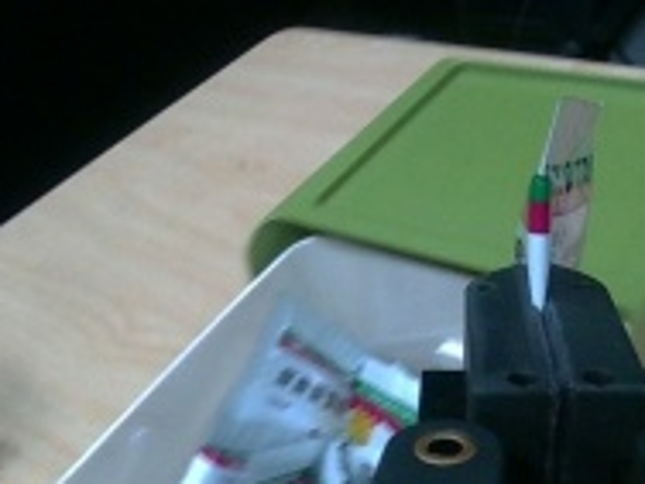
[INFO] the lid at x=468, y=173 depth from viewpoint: 11 inches
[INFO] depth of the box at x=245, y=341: 11 inches
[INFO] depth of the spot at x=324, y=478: 11 inches
